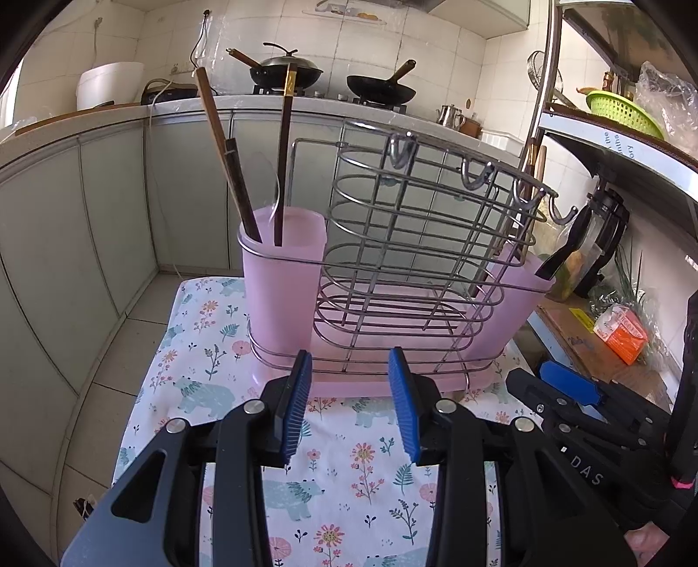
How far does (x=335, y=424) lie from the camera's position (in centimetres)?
23.3

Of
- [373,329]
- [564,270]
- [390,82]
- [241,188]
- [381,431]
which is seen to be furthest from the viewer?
[390,82]

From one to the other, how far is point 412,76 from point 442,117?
345 millimetres

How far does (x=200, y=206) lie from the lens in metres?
0.899

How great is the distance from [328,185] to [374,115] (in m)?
0.309

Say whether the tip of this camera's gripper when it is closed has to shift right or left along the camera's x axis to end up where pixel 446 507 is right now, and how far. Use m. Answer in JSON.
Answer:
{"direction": "right", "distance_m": 0.021}

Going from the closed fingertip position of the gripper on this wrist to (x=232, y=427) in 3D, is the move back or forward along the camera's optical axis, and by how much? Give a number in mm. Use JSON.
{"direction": "back", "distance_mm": 68}

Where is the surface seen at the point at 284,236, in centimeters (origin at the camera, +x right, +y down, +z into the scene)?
(-4.5, -3.5, 17.7)

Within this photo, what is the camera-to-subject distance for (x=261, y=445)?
0.062 metres

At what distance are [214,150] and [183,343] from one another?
81.6 centimetres

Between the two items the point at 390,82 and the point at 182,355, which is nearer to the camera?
the point at 182,355

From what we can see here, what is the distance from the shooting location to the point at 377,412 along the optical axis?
0.252 m

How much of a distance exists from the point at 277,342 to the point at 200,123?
3.027 ft

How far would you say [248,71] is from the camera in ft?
3.288

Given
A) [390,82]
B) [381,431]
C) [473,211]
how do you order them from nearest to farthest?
1. [381,431]
2. [390,82]
3. [473,211]

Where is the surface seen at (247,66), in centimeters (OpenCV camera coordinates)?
(-54.2, -116.6, 98.2)

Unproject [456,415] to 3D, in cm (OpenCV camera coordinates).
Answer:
(3.2, 3.8, 7.0)

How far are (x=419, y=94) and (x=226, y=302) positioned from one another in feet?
4.904

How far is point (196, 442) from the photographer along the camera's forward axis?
0.199 ft

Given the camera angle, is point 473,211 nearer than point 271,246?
No

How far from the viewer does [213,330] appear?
0.287 m

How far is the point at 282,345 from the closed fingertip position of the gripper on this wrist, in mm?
105

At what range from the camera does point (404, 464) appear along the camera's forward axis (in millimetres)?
208

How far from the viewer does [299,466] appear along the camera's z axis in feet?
0.627

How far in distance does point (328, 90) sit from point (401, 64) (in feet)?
1.432

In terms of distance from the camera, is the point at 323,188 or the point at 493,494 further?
the point at 323,188

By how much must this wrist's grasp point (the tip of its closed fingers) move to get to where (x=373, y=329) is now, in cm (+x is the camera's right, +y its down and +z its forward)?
(2.6, 1.3, 16.8)
